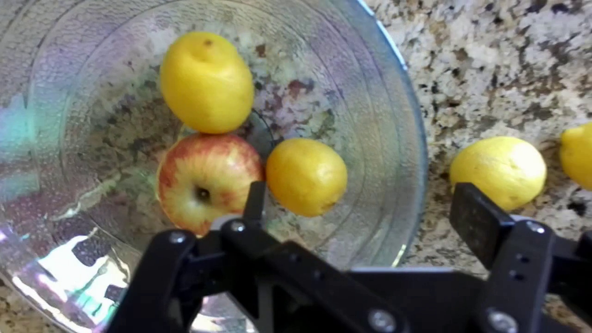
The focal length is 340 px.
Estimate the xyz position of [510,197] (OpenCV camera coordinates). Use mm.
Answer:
(155, 22, 248)

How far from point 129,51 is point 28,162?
0.11m

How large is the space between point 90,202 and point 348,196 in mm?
232

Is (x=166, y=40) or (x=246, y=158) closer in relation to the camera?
(x=246, y=158)

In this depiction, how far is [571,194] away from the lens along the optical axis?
306mm

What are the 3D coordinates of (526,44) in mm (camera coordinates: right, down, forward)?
(178, -96, 265)

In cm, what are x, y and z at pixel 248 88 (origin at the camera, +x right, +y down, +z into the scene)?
(-3.5, -5.5, 23.8)

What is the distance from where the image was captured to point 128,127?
0.978ft

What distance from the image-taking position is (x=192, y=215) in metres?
0.24

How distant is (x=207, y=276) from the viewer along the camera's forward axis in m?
0.11

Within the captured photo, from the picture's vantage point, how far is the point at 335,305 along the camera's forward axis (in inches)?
2.88

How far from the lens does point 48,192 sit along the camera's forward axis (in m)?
0.26

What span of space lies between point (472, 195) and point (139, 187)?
11.12 inches

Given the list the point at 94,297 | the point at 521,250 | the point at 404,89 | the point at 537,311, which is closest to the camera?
the point at 537,311

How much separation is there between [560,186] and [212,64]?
31.3cm

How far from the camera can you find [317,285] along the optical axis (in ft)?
0.27

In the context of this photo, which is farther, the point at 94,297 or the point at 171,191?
the point at 94,297

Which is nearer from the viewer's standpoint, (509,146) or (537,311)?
(537,311)

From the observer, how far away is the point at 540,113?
0.927 feet

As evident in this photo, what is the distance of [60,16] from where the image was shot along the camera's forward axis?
0.21 meters

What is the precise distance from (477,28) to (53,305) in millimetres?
377

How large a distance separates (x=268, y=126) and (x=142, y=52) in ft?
0.38

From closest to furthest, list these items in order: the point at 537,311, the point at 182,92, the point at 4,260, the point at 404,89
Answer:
the point at 537,311
the point at 404,89
the point at 182,92
the point at 4,260
